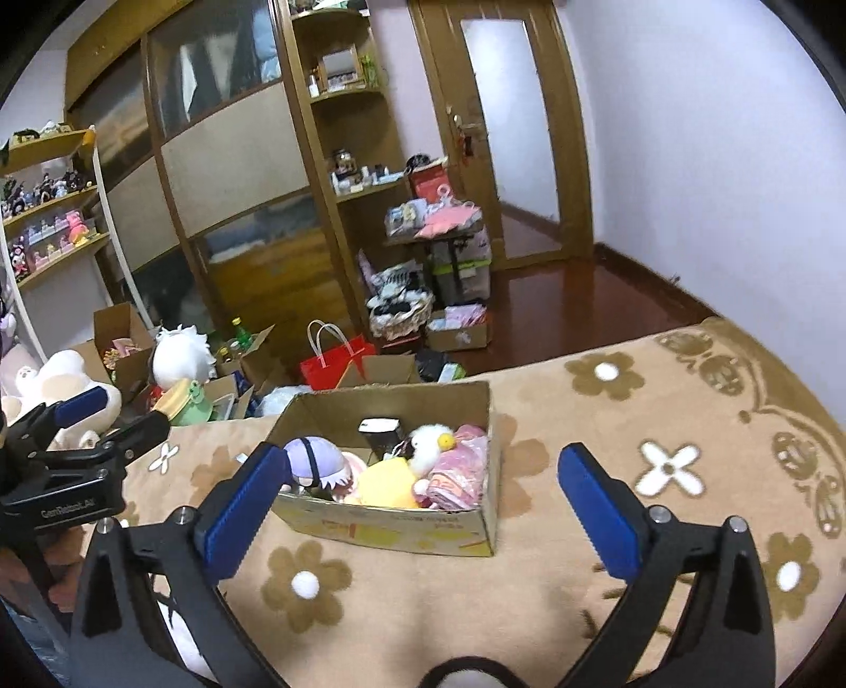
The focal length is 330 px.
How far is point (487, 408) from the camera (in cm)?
33.5
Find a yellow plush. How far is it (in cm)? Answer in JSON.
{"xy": [389, 484], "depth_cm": 29.6}
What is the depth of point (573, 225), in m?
1.857
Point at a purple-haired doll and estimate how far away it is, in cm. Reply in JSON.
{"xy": [318, 460], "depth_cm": 29.7}
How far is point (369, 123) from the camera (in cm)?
119.0
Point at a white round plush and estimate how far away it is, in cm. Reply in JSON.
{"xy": [180, 354], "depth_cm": 82.9}
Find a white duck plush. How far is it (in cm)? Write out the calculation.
Location: (429, 442)
Opposite edges: (410, 465), (443, 425)
Size in pixels = sqrt((443 - 410)^2 + (465 - 425)^2) = 52 px
Real size ≈ 5.1 cm
Depth = focal length * real size / size in pixels = 330 * 5.1 / 52 = 32.4 cm
